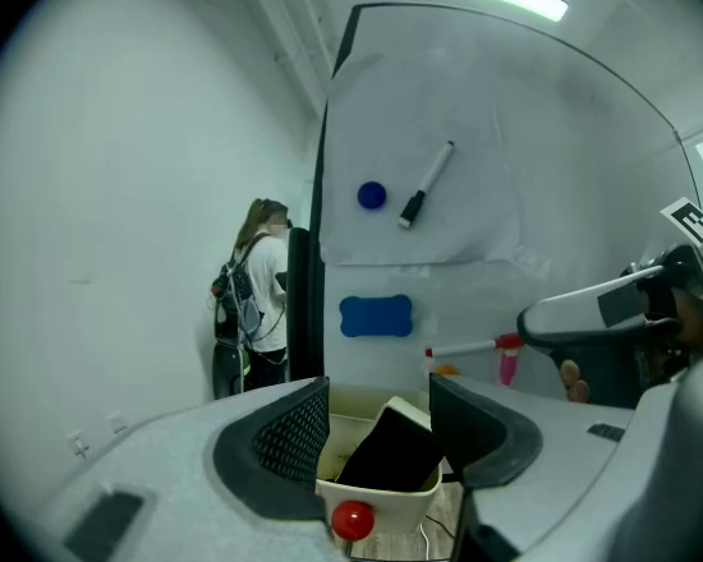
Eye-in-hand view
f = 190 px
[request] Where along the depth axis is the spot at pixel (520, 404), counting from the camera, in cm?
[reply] 4.3 centimetres
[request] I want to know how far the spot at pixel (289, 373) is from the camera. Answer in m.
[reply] 0.201 metres
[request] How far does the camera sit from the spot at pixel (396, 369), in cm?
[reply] 18.9 centimetres
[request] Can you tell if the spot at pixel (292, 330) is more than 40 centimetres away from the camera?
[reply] no
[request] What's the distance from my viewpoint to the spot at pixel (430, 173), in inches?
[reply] 6.8 inches
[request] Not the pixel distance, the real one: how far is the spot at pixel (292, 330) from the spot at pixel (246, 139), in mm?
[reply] 1951 millimetres
